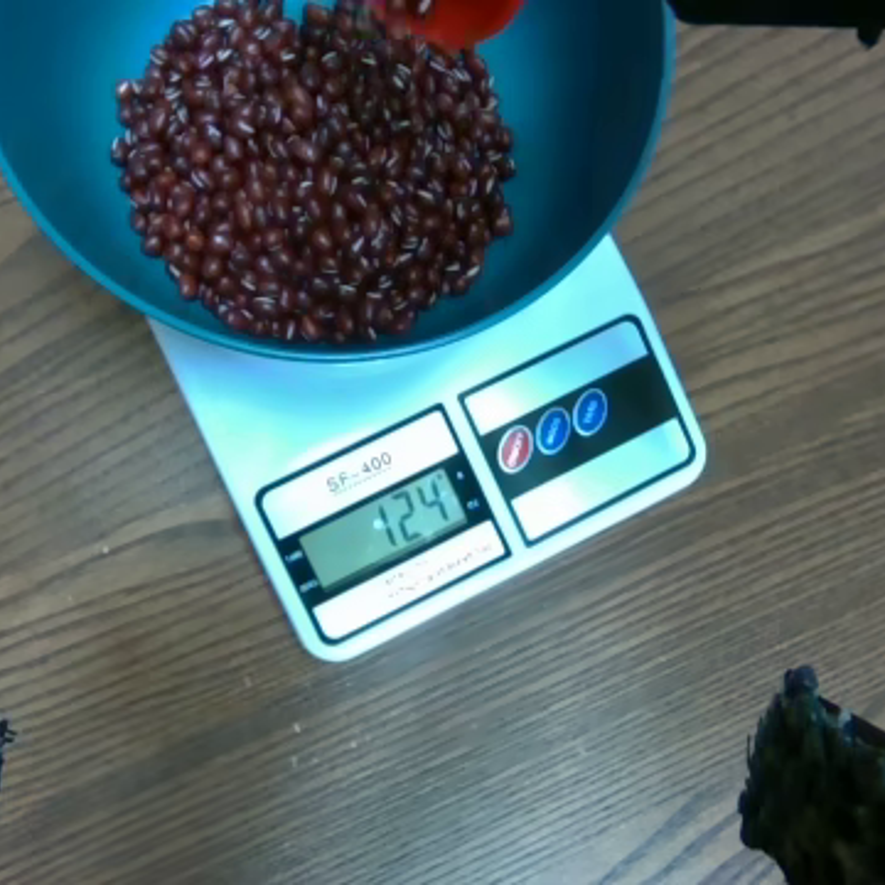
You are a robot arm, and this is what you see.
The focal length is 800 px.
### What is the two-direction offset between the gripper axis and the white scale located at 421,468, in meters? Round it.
0.01 right / 0.05 down

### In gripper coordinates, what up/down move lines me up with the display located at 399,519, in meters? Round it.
0.06 down

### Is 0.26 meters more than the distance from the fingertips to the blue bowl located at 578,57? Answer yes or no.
Yes

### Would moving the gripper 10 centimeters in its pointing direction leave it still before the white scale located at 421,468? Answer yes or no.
Yes

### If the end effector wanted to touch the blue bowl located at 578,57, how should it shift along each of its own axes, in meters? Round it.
0.06 right / 0.07 up / 0.18 forward

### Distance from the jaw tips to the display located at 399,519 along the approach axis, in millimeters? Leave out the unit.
152

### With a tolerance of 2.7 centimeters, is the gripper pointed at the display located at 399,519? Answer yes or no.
No

